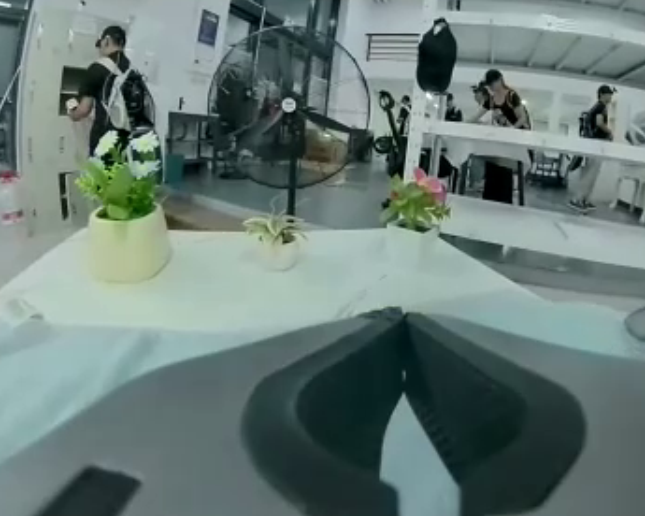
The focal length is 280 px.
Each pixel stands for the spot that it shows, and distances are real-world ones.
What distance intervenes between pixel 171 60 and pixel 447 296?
375.4 cm

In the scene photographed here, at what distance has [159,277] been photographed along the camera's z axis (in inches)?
14.83

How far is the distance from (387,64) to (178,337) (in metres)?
7.265

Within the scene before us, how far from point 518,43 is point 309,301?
1236 millimetres

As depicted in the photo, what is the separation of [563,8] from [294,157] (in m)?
1.726

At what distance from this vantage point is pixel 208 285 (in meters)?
0.376

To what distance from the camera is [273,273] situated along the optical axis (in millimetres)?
413

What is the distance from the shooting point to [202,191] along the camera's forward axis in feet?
8.830

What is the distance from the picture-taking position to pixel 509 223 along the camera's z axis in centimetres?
98.4

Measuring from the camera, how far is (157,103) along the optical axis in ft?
8.504

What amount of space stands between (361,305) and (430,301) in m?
0.088

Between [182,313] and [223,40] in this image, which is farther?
[223,40]

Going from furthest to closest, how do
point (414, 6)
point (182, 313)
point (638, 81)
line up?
1. point (414, 6)
2. point (638, 81)
3. point (182, 313)

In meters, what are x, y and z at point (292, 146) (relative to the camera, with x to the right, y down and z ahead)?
(-0.160, -0.521, 1.302)

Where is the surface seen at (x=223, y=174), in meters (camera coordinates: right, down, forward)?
(-1.273, -0.985, 3.493)

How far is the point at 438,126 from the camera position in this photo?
843mm

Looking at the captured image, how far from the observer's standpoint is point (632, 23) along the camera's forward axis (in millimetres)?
553

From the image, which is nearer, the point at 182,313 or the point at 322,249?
the point at 182,313

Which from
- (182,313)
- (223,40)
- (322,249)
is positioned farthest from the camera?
(223,40)

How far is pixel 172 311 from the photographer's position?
31.8 centimetres

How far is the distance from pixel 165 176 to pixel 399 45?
5.921m

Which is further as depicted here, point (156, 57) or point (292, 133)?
point (156, 57)

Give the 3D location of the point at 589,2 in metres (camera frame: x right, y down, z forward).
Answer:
(1.330, -1.260, 0.617)
